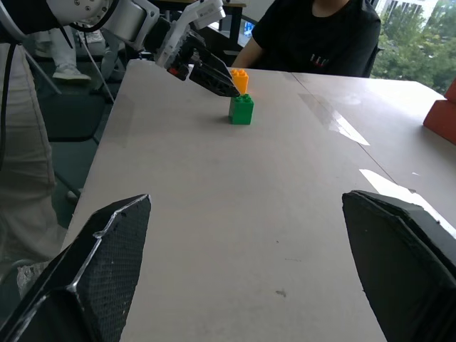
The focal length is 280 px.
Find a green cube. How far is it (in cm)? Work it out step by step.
Location: (241, 106)
Edges: (241, 96), (241, 124)
Span in the image = 124 - 96 = 28 px
True span ≈ 4.4 cm
Depth = focal length * true span / span in the image = 280 * 4.4 / 28 = 44.0 cm
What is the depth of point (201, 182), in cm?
33.2
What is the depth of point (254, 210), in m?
0.302
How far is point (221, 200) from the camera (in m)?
0.309
